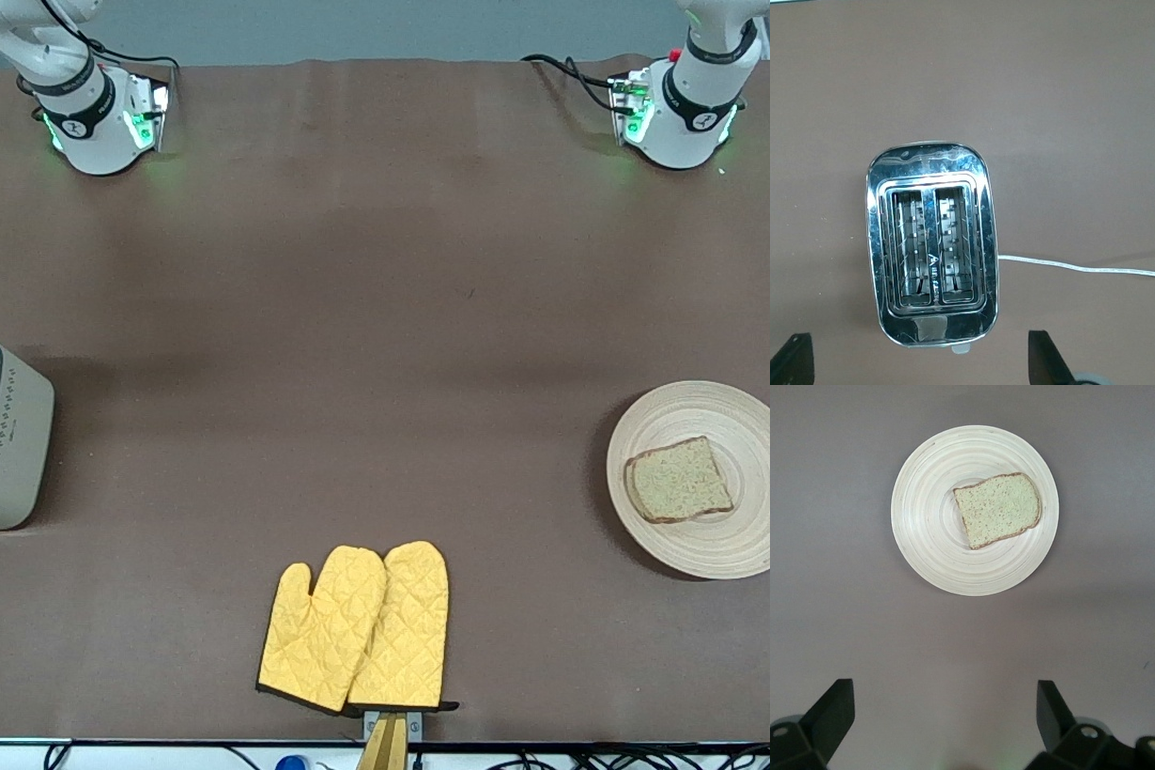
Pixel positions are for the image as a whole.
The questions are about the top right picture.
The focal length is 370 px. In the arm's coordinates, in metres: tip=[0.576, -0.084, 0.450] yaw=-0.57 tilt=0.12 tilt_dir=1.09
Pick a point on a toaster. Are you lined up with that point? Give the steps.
Toaster: at (932, 251)
Going straight down, the gripper lands at: (936, 255)
Gap right in the image ≈ -0.005 m
Gap up in the image ≈ 0.005 m
Image right, in the arm's axes = (cos(yaw), sin(yaw)) = (cos(-0.57), sin(-0.57)) = (0.842, -0.540)
Image up, in the arm's axes = (-sin(yaw), cos(yaw)) = (0.540, 0.842)
Move = gap right * image right + gap up * image up = -0.005 * (0.842, -0.540) + 0.005 * (0.540, 0.842) = (-0.002, 0.007) m
New position = tip + move = (0.576, -0.084) + (-0.002, 0.007) = (0.574, -0.077) m
Length of the move = sqrt((-0.002)^2 + 0.007^2) = 0.007 m
Lined up (within 0.02 m)? 0.007 < 0.02, so yes
